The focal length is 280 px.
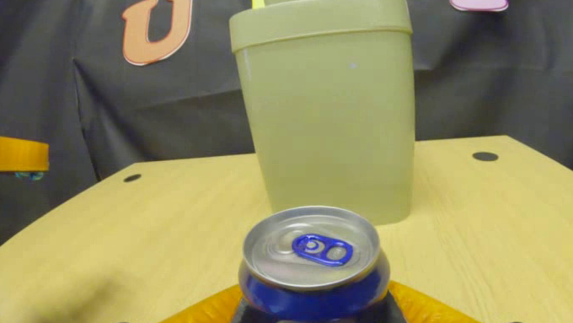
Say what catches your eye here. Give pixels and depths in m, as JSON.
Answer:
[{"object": "bin", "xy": [328, 105], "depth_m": 0.264}, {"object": "pop can", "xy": [313, 266], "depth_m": 0.084}]

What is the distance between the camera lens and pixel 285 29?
0.777 feet

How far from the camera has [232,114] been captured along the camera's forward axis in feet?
2.41

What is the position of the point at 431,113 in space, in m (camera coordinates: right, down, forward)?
(0.359, -0.139, 0.594)

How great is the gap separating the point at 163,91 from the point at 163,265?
2.111 ft

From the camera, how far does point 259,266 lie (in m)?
0.09

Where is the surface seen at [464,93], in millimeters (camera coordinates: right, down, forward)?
(439, -199, 547)

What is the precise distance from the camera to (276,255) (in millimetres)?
91

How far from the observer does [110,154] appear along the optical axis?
2.804 feet

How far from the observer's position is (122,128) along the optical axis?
0.82 m

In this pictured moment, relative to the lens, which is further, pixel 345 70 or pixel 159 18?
pixel 159 18

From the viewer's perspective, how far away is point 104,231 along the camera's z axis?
392mm

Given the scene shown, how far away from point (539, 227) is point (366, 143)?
0.832ft

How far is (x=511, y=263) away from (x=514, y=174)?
10.33 inches

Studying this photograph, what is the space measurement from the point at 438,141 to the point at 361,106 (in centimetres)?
45.2

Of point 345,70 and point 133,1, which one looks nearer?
point 345,70

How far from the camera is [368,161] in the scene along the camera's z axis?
0.930 feet

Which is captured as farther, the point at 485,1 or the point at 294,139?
the point at 485,1
